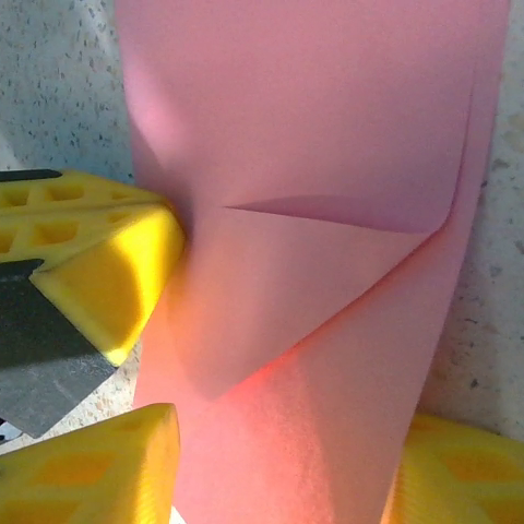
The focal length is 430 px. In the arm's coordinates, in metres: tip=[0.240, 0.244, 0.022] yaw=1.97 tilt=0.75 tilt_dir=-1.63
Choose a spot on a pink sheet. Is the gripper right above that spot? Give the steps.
Pink sheet: pixel (318, 133)
Going straight down, the gripper lands at: (301, 406)
Gap right in the picture ≈ 0.004 m
Gap up in the picture ≈ 0.063 m
Picture right, in the arm's axes = (cos(yaw), sin(yaw)) = (cos(1.97), sin(1.97)) = (-0.389, 0.921)
Picture up, in the arm's axes = (-sin(yaw), cos(yaw)) = (-0.921, -0.389)
Move = gap right * picture right + gap up * picture up = 0.004 * (-0.389, 0.921) + 0.063 * (-0.921, -0.389) = (-0.060, -0.021) m
Goal = tip + move = (0.240, 0.244) + (-0.060, -0.021) = (0.180, 0.223) m
Length of the move = sqrt((-0.060)^2 + (-0.021)^2) = 0.064 m
Lined up (within 0.02 m)? 0.064 >= 0.02, so no
